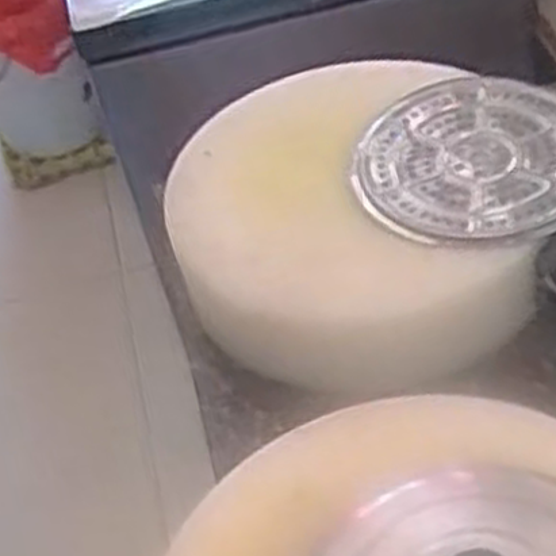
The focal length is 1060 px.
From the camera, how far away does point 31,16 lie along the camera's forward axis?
217.0cm

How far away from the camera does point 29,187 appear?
2.429 metres

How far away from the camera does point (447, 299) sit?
0.924 m

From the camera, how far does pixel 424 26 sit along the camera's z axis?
141.8 cm

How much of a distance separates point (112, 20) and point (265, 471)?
702 millimetres

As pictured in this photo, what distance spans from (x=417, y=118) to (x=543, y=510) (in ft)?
1.597

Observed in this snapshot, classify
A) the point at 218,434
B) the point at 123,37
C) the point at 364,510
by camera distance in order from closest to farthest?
the point at 364,510 → the point at 218,434 → the point at 123,37

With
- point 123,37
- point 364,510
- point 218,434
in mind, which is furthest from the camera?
point 123,37

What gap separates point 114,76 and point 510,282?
24.79 inches

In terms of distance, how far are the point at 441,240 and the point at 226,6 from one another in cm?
52.4

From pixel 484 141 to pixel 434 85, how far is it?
0.305 feet

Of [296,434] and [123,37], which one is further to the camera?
[123,37]

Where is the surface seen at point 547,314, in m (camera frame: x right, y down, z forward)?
(0.248, 0.033, 0.954)

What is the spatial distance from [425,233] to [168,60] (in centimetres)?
52.8

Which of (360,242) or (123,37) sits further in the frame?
(123,37)

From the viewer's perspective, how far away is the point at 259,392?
3.183ft

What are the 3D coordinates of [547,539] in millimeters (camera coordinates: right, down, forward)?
(172, 167, 654)

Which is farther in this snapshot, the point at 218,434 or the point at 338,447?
the point at 218,434

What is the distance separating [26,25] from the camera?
85.99 inches

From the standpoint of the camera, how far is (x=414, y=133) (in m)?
1.036

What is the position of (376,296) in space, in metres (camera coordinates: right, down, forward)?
(0.089, 0.017, 0.943)

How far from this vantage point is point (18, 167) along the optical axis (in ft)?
7.979

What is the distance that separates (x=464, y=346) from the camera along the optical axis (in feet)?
3.196
